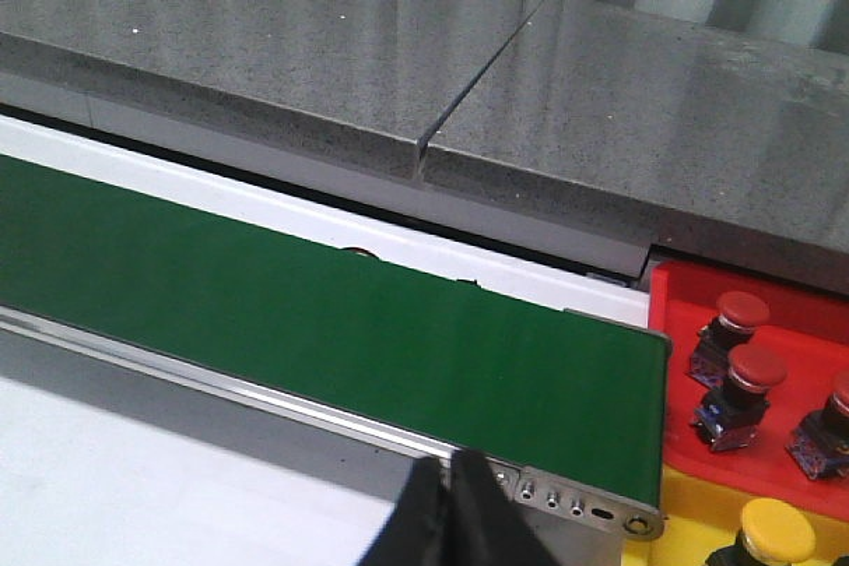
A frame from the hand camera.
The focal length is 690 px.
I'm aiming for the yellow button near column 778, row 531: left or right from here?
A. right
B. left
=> A. right
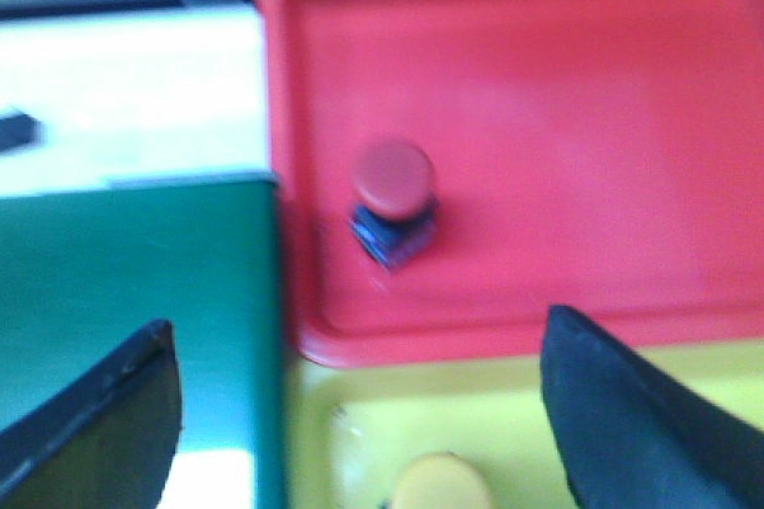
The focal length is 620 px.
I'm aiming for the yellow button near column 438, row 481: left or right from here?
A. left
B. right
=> B. right
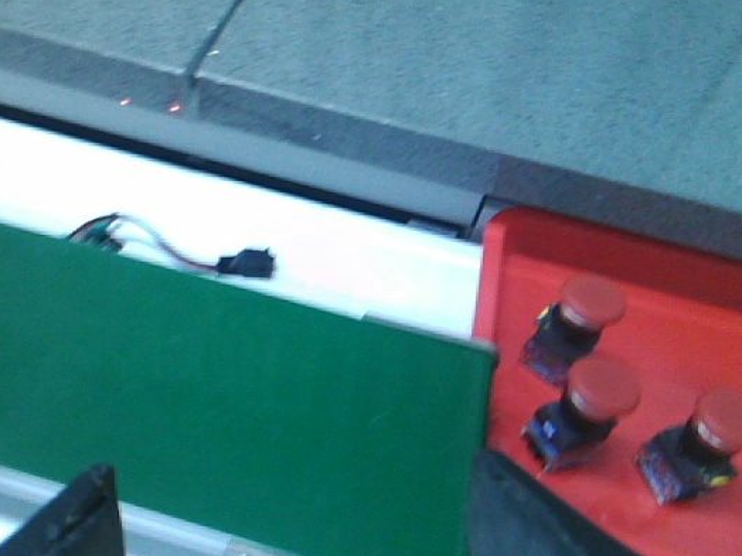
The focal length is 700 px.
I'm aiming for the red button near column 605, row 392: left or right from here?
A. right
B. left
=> A. right
